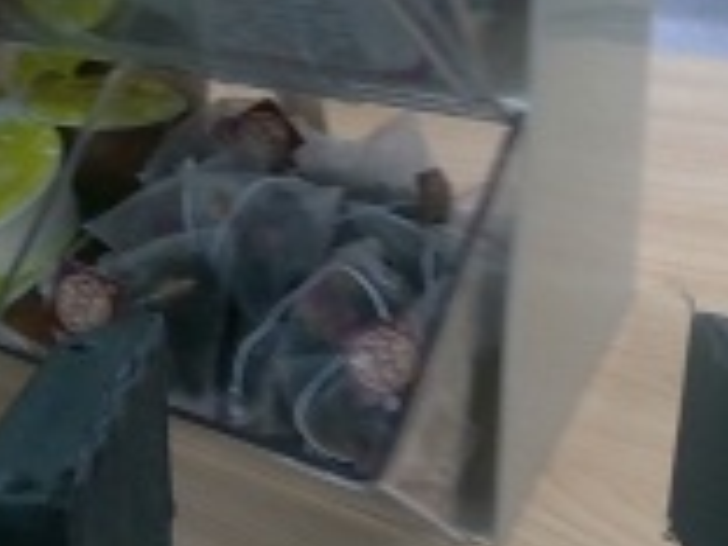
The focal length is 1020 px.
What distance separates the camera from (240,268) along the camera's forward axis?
287 millimetres

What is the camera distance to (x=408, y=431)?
0.228m

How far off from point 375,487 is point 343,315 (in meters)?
0.058

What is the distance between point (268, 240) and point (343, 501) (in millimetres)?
87

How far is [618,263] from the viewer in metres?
0.340

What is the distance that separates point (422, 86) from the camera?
233 millimetres

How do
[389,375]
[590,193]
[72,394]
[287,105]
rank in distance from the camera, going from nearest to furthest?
[72,394]
[389,375]
[590,193]
[287,105]

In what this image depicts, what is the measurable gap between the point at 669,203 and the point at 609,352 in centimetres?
9.0

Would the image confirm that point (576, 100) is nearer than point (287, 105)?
Yes

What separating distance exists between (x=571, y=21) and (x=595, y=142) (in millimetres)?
51

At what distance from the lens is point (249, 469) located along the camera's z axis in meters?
0.328

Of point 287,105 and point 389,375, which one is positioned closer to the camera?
point 389,375

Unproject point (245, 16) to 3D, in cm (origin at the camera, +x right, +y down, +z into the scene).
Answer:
(-2.8, -5.9, 23.7)

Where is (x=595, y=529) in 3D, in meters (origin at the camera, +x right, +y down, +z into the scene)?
(0.067, 0.075, 0.293)

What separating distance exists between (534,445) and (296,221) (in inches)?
3.78

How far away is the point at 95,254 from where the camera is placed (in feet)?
1.032

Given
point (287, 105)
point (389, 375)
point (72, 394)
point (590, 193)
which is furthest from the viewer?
point (287, 105)

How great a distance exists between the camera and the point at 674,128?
45.1 centimetres

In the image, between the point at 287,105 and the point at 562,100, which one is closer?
the point at 562,100

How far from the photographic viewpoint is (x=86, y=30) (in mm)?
292

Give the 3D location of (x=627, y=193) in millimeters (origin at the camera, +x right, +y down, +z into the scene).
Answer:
(85, -25, 331)

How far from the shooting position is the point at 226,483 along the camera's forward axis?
0.325 m

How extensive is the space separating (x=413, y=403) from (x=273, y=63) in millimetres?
89
